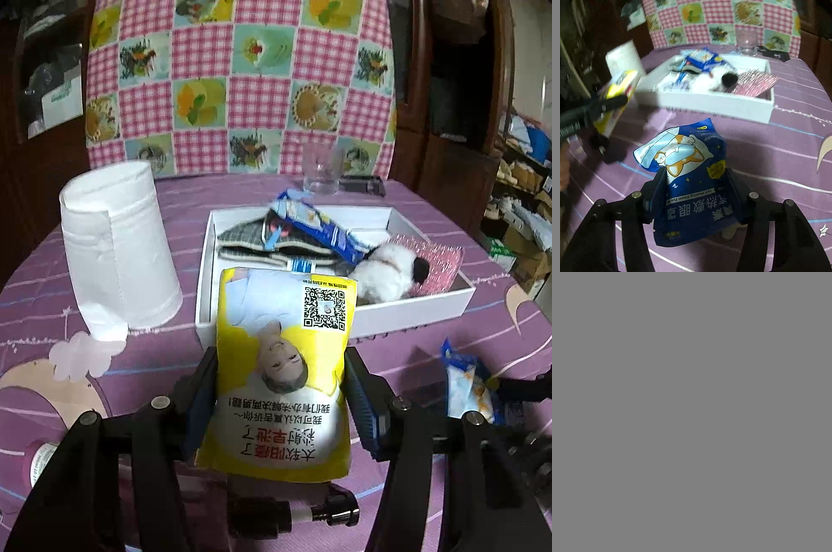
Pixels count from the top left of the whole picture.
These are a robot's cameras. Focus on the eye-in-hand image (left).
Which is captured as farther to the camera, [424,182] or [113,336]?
[424,182]

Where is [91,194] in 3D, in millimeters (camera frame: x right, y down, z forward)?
(-126, -57, 139)

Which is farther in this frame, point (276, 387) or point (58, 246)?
point (58, 246)

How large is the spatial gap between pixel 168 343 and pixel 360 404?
0.18 meters

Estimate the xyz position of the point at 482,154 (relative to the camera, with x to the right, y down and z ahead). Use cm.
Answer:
(66.1, -40.1, 57.6)

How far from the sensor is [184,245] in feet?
1.10

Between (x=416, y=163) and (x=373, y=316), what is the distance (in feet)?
2.04

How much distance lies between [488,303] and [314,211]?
0.26m

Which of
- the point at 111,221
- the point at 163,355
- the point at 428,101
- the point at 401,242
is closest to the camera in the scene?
the point at 111,221

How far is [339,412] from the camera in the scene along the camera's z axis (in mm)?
95

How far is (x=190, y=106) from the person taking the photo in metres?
0.45

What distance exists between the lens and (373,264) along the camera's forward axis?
0.22 metres

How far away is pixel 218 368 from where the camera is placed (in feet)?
0.33

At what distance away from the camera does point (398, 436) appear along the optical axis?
0.06 meters

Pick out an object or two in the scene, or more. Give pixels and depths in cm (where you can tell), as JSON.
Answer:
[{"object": "grey folded cloth", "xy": [249, 237], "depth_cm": 28.3}, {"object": "paper roll", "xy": [118, 251], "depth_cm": 16.9}, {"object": "white plush", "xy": [385, 272], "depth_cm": 21.0}, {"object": "purple cloth", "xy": [20, 322]}, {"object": "white box", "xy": [414, 317], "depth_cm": 21.4}, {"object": "yellow pack", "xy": [281, 374], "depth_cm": 9.6}]

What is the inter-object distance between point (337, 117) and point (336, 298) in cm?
53.6

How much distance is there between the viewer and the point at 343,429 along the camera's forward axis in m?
0.09

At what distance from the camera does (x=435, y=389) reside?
173mm
